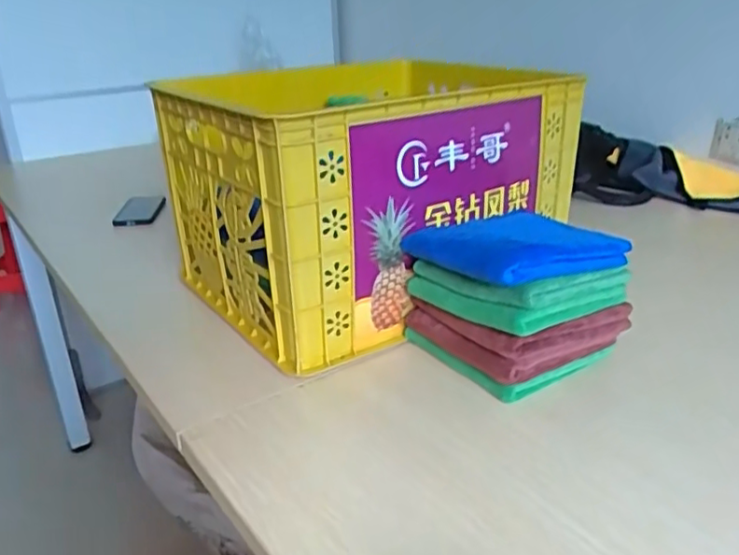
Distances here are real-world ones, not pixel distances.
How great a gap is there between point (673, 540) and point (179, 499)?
3.782 ft

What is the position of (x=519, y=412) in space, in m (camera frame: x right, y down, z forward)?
(0.151, 0.136, 0.631)

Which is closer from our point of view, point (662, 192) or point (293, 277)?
point (293, 277)

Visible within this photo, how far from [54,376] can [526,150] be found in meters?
1.750

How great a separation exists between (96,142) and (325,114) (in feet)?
7.351

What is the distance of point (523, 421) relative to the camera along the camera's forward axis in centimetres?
61.1

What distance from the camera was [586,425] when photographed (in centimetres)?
60.1

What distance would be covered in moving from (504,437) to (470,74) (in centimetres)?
73.5

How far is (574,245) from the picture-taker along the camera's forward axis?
0.619 metres

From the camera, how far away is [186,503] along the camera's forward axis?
1371 mm

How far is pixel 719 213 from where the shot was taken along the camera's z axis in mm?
1337

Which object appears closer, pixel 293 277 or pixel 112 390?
pixel 293 277

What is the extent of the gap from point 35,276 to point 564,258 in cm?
179.3

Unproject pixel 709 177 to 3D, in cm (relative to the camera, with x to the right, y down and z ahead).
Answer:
(77.5, -22.9, 143.0)

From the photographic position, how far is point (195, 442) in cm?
58.9

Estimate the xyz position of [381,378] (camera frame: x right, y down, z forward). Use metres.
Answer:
(0.013, 0.113, 0.700)

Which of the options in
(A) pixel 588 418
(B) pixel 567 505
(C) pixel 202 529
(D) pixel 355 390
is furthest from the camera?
(C) pixel 202 529

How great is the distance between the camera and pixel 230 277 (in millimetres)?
796

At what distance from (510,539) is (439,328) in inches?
10.98

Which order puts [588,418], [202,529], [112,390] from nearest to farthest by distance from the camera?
[588,418] < [202,529] < [112,390]

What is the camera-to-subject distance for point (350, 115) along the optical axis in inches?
25.07

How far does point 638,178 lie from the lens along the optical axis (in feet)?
4.655

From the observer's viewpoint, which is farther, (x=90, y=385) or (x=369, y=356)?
(x=90, y=385)
